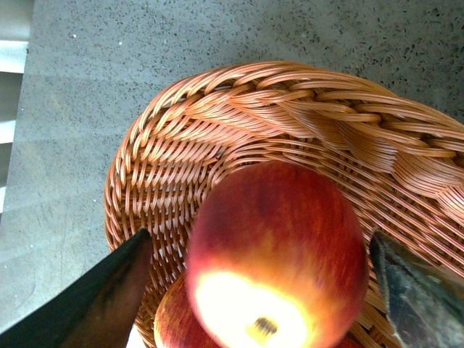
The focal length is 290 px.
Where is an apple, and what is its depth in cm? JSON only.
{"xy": [278, 275], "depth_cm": 8.5}
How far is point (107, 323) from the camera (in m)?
0.073
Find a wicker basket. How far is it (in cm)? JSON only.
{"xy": [242, 130], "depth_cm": 18.2}
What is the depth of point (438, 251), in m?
0.148
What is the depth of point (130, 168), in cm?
18.8
